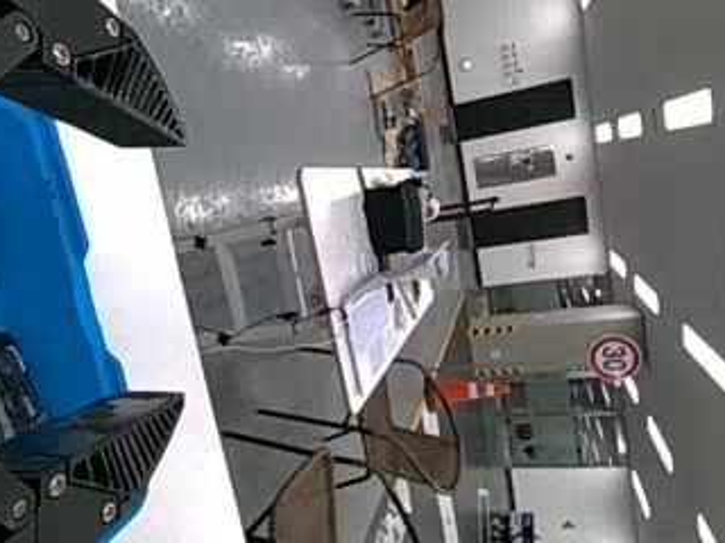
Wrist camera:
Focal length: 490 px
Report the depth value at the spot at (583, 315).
777.1 cm
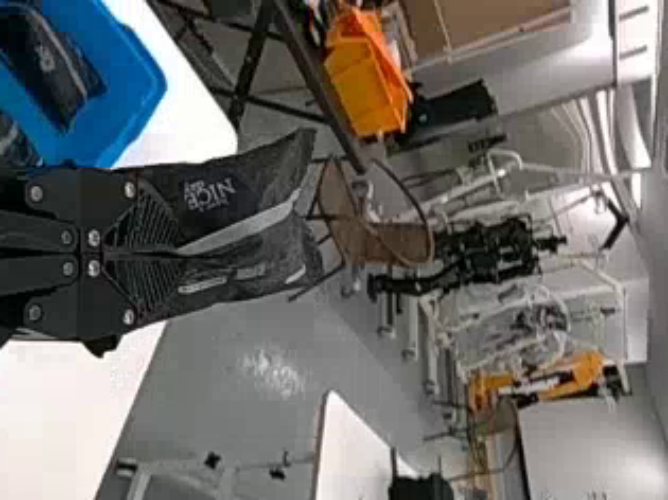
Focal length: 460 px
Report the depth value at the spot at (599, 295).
589.2 cm
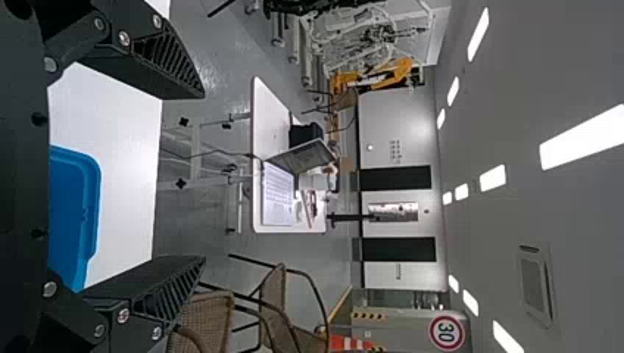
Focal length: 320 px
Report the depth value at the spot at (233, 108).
254.0 cm
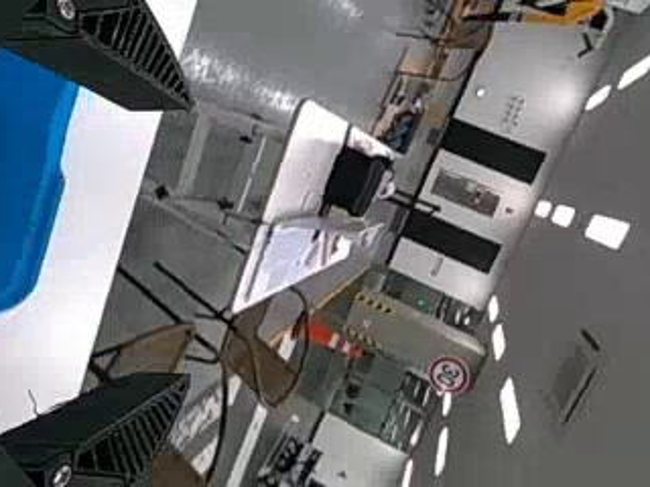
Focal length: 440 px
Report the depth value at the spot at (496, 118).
952.0 cm
